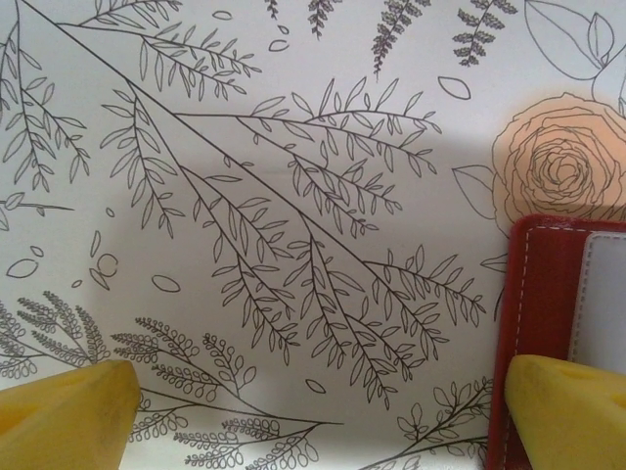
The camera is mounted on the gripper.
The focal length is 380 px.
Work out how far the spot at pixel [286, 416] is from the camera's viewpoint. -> Approximately 9.9 centimetres
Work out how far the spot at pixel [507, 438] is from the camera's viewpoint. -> Approximately 9.6 centimetres
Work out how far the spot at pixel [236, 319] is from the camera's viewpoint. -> Approximately 10.0 centimetres
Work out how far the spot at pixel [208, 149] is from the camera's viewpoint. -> Approximately 9.9 centimetres
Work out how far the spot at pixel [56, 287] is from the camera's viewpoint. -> Approximately 10.2 centimetres
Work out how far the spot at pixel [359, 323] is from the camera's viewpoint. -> Approximately 9.8 centimetres
